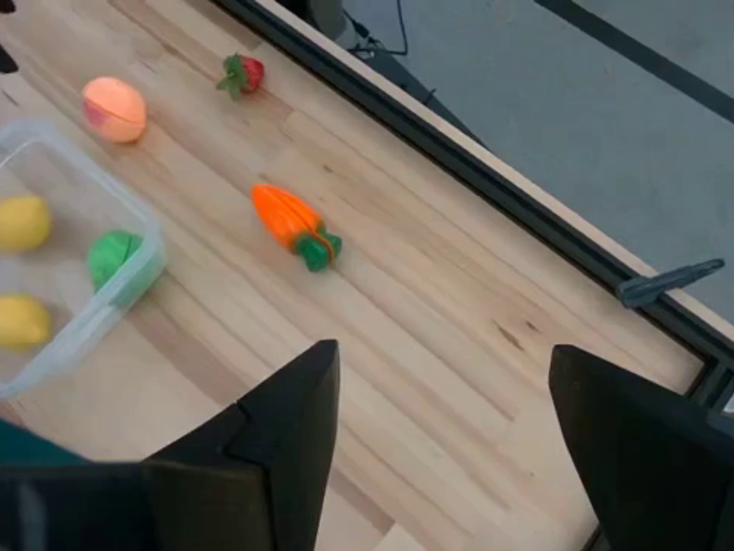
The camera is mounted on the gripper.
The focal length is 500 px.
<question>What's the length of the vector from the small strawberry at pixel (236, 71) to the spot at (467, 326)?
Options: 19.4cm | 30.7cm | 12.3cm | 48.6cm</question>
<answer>30.7cm</answer>
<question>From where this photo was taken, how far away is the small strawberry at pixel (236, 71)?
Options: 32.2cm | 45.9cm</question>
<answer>45.9cm</answer>
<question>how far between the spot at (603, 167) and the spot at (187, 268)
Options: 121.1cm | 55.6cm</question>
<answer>121.1cm</answer>
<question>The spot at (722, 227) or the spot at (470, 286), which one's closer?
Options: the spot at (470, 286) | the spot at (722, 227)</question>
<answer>the spot at (470, 286)</answer>
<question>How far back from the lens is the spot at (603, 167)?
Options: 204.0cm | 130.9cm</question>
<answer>130.9cm</answer>
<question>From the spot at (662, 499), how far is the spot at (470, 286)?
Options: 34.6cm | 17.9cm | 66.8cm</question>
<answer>34.6cm</answer>
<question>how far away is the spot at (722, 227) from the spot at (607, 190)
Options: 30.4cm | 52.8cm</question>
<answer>30.4cm</answer>
